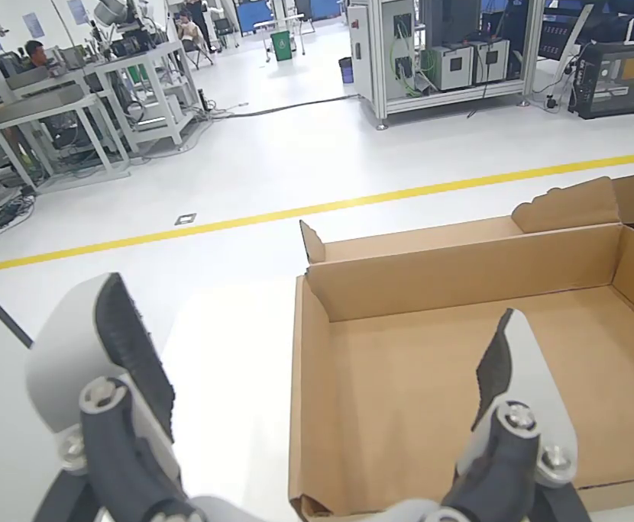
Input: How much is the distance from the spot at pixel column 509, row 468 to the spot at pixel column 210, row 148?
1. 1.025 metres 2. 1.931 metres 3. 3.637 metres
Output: 3
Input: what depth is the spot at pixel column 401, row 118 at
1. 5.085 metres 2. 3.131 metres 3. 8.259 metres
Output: 2
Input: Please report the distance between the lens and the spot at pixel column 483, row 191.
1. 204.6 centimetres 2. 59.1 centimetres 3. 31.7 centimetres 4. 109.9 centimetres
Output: 1
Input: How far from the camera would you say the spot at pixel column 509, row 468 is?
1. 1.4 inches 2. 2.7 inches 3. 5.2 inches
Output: 2
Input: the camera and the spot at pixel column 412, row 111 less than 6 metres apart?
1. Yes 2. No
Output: 1
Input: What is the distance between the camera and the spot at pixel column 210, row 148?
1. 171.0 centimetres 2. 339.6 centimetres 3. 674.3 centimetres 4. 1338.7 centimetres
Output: 2
